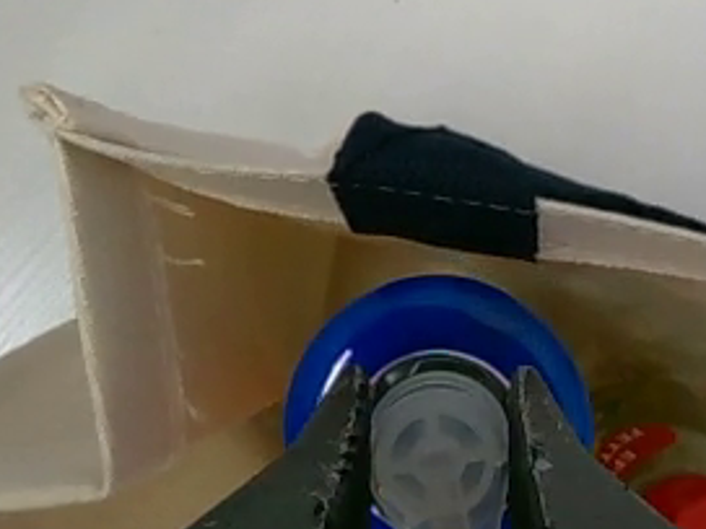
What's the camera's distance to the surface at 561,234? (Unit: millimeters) Approx. 189 millimeters
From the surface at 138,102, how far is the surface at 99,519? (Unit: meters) Approx. 0.249 meters
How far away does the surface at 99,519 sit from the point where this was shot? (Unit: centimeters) Approx. 24.5 centimeters
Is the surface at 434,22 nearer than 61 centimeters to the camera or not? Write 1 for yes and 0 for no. 1
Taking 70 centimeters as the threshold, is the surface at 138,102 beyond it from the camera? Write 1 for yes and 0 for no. 0
